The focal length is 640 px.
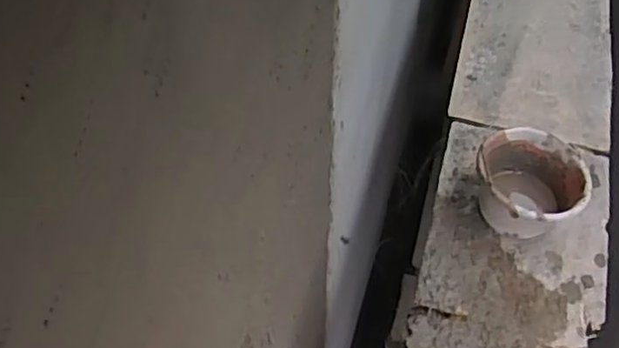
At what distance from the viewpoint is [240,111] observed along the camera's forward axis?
703 mm

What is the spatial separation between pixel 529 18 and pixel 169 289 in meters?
1.51

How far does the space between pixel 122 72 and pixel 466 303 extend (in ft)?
3.47

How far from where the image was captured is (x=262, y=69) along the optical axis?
0.74 metres

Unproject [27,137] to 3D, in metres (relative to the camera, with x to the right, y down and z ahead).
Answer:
(-0.155, -0.020, 0.353)

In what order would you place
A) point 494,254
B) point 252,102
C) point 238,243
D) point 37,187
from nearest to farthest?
point 37,187 < point 252,102 < point 238,243 < point 494,254

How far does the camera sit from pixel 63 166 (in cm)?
39.6

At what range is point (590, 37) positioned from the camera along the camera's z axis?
1765 millimetres

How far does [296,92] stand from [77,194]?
541 millimetres

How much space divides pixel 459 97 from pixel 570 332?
0.65 metres

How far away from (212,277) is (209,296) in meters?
0.02

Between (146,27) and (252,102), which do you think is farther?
(252,102)

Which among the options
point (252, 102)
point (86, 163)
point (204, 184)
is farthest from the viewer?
point (252, 102)

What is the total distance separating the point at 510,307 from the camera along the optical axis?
132.5cm

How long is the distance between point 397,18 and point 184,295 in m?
1.70

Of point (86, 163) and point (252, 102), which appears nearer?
point (86, 163)

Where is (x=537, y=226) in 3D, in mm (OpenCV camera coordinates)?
(483, 111, 1364)

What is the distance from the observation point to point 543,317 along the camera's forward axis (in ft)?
4.34

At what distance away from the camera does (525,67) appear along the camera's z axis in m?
1.72

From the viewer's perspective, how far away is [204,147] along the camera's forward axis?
626 millimetres

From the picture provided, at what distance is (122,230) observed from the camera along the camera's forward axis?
0.49 metres

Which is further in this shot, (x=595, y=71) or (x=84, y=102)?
(x=595, y=71)

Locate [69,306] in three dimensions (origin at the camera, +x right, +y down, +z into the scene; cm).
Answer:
(-16.5, 9.1, 44.5)
